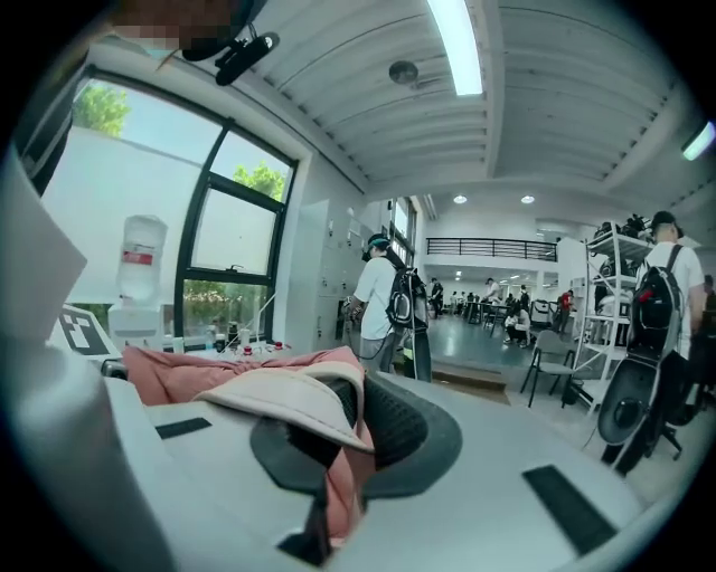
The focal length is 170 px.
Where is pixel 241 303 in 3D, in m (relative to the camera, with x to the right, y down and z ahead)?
(-1.301, 0.144, 1.606)

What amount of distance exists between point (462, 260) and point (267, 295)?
4.614 meters

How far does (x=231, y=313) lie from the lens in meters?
1.516

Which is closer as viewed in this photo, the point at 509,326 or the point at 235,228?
the point at 235,228

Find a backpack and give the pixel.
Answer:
[407,298]

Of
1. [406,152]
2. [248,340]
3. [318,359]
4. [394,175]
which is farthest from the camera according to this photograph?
[394,175]

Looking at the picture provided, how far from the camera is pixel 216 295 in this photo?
1368mm

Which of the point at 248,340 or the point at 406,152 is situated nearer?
the point at 248,340

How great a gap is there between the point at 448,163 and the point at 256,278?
9.670ft

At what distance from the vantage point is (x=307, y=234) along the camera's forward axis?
63.00 inches

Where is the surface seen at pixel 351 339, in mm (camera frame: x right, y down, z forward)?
(-105, 561, 1881)

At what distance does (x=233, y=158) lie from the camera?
48.85 inches

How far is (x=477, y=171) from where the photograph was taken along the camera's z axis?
1.777 metres

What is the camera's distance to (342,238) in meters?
1.699

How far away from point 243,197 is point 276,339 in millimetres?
1586

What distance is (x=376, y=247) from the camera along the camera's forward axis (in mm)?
1298

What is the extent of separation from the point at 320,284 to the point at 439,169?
92.99 inches

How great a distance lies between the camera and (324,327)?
160.4 centimetres
